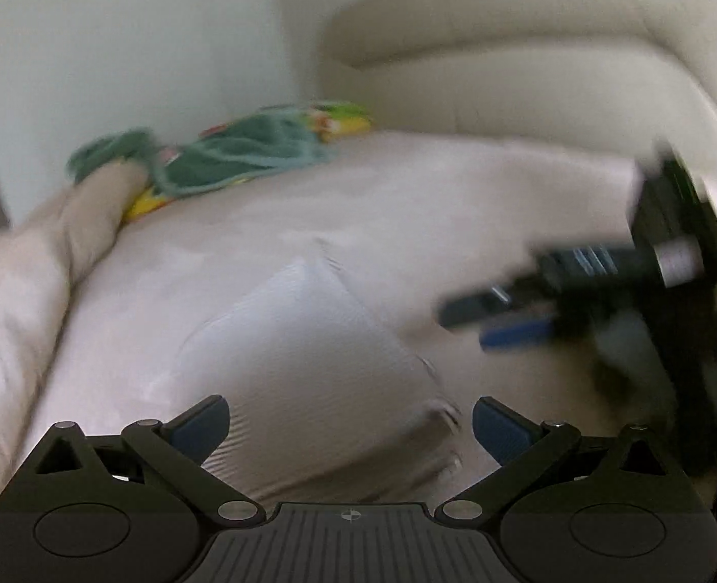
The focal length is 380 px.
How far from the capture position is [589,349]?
25.1 centimetres

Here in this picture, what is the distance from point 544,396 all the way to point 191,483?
229 millimetres

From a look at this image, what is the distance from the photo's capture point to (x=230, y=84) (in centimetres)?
190.0

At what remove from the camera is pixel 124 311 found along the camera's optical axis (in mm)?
476

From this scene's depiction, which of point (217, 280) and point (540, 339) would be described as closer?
point (540, 339)

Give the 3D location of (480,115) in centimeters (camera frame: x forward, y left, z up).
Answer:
(91.0, -32.4, 47.0)

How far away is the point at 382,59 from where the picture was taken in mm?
1134

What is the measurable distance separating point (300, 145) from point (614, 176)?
81.3 cm

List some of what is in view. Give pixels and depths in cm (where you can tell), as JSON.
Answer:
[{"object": "padded cream headboard", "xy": [526, 52], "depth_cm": 71.5}, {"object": "beige bed cover", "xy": [425, 215], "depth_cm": 52.7}, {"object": "folded grey-and-white striped garment", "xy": [308, 357]}, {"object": "rolled beige duvet", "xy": [7, 296]}, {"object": "yellow printed pillow", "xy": [352, 122], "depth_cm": 124.4}]

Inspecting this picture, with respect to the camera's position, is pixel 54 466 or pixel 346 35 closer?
pixel 54 466

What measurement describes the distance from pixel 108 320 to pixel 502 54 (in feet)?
3.274

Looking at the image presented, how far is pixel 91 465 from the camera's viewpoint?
0.202ft

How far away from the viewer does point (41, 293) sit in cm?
43.8

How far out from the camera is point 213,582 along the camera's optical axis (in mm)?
42

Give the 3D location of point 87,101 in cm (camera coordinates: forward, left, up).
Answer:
(155.6, 151.3, 108.7)

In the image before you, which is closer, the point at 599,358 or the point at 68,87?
the point at 599,358

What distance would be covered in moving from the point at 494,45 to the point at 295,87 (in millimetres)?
1590

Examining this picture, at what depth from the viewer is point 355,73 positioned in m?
1.287
